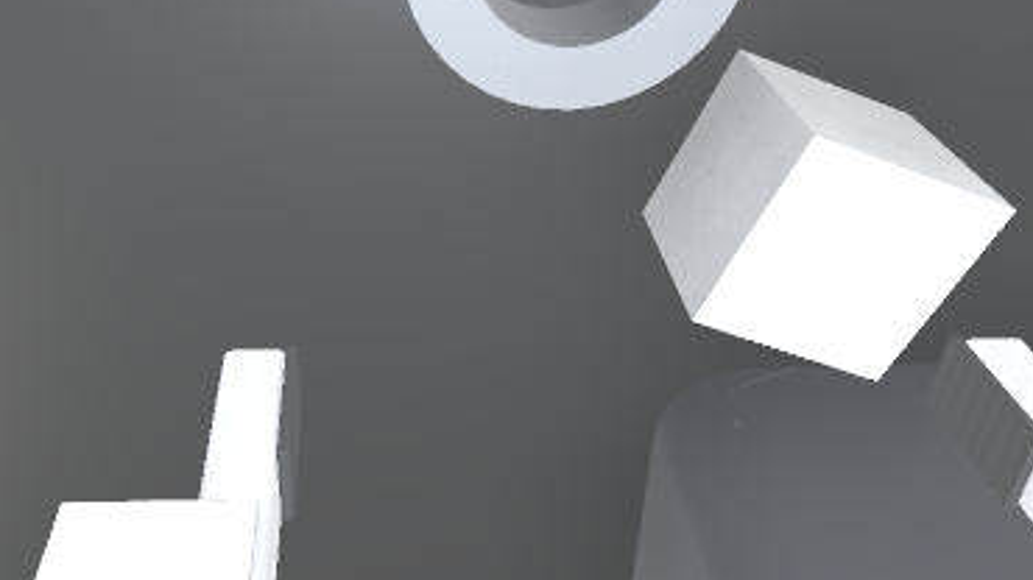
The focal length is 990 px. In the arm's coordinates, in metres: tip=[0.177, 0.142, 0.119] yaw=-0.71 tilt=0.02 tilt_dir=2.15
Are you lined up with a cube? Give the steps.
Cube: pixel (816, 218)
Going straight down, the gripper lands at: (523, 79)
Error right in the image ≈ 0.042 m
Error up in the image ≈ -0.009 m
Image right, in the arm's axes = (cos(yaw), sin(yaw)) = (cos(-0.71), sin(-0.71)) = (0.758, -0.652)
Image up, in the arm's axes = (-sin(yaw), cos(yaw)) = (0.652, 0.758)
Move = error right × image right + error up × image up = 0.042 × (0.758, -0.652) + (-0.009) × (0.652, 0.758) = (0.026, -0.034) m
New position = tip + move = (0.177, 0.142) + (0.026, -0.034) = (0.203, 0.108) m
Distance to move = √(0.026² + (-0.034)²) = 0.043 m
Lined up (within 0.02 m)? 0.043 ≥ 0.02, so no
